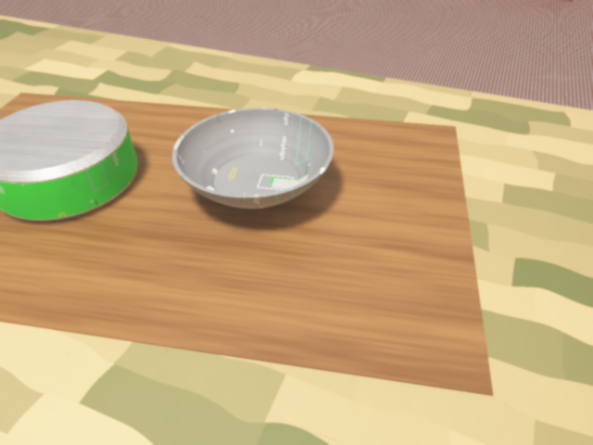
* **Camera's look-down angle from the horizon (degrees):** 42
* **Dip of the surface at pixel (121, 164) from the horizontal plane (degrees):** 90
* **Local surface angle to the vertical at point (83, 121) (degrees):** 90
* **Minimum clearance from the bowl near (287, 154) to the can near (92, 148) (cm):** 3.1
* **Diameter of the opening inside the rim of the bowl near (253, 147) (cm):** 8.7
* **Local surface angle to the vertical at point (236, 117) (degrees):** 23
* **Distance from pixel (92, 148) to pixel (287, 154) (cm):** 11.4
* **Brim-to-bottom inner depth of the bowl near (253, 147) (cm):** 2.3
